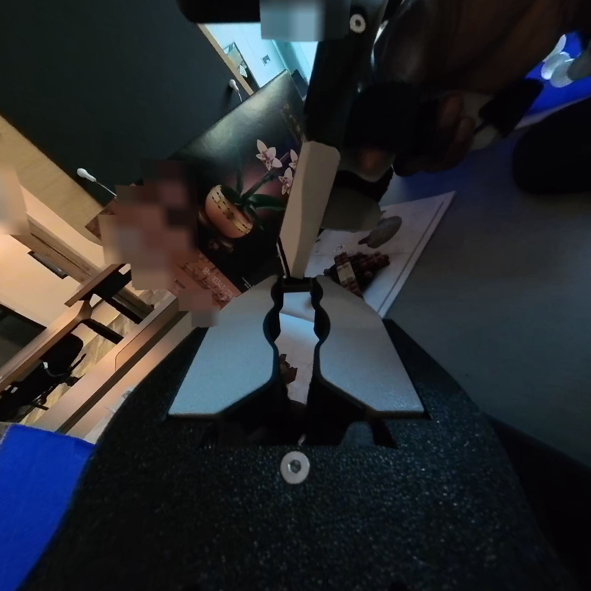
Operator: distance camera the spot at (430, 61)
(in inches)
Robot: 4.1 in.
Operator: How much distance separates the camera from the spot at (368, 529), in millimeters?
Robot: 42 mm.
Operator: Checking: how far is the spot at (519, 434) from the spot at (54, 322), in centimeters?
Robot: 243.4 cm.
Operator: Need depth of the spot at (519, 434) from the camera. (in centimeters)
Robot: 10.6 cm.
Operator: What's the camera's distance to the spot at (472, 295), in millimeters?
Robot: 177 mm.
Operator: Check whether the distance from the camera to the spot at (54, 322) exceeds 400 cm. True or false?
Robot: False.
